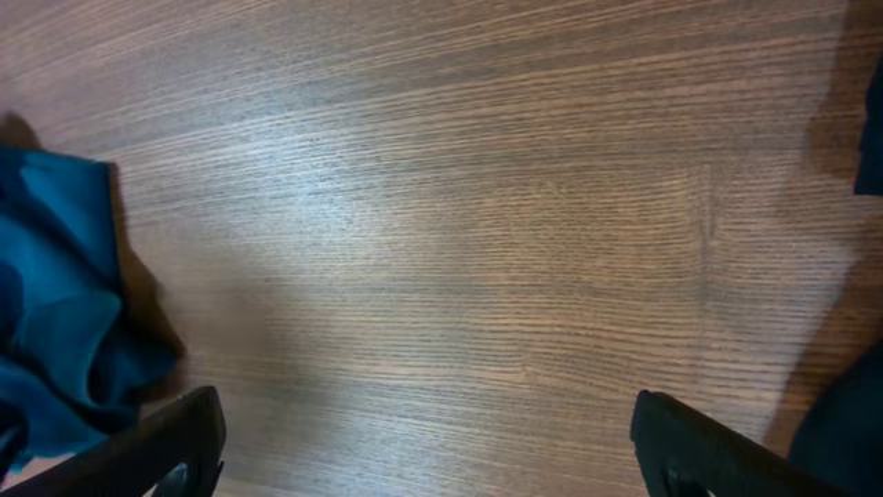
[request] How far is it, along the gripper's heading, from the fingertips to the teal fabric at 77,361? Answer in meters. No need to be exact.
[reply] 0.15
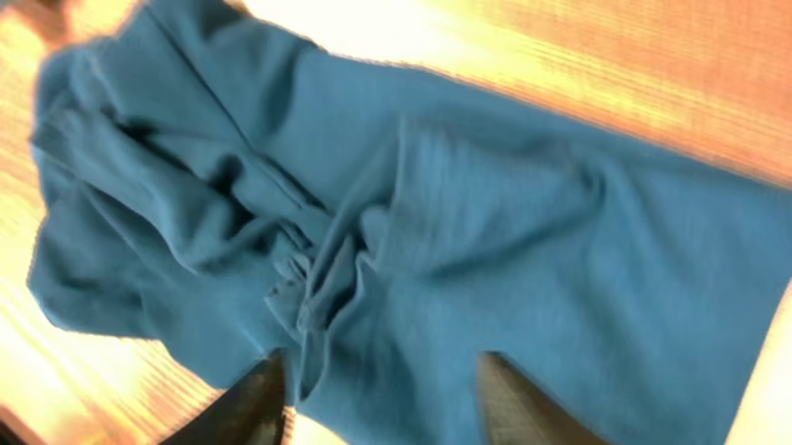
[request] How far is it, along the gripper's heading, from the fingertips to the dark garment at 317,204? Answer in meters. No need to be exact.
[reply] 0.15
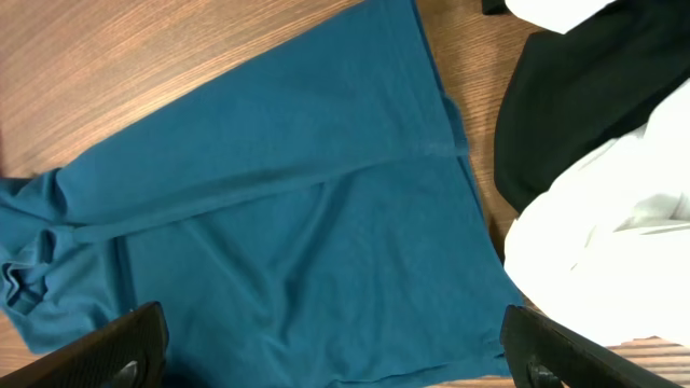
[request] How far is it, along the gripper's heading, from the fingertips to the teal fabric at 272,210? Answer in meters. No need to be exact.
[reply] 0.25
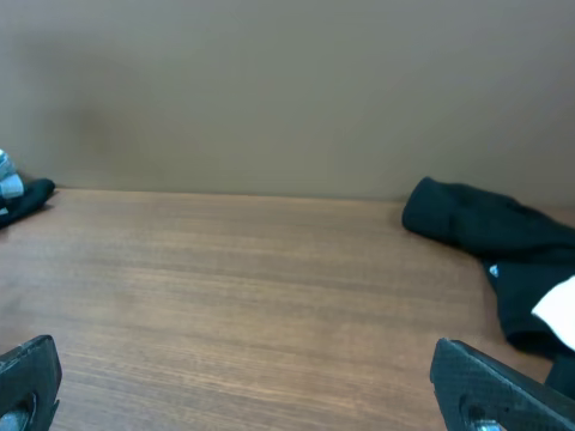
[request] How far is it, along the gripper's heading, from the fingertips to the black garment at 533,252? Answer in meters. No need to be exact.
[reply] 0.27
